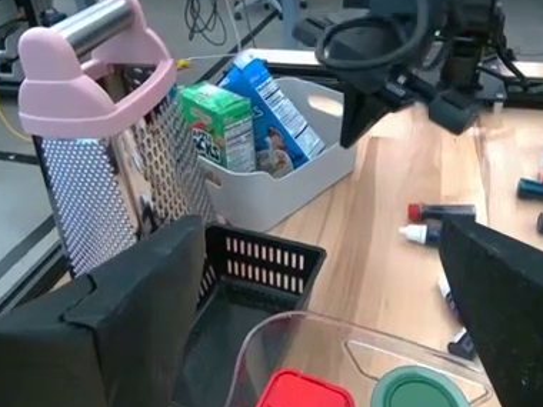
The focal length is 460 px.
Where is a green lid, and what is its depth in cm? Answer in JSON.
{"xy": [415, 390], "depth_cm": 21.8}
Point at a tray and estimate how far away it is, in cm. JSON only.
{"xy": [262, 267], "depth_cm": 40.4}
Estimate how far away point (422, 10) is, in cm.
30.0
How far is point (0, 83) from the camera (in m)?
2.75
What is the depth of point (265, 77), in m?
0.48
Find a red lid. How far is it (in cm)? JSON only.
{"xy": [297, 392], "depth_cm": 24.3}
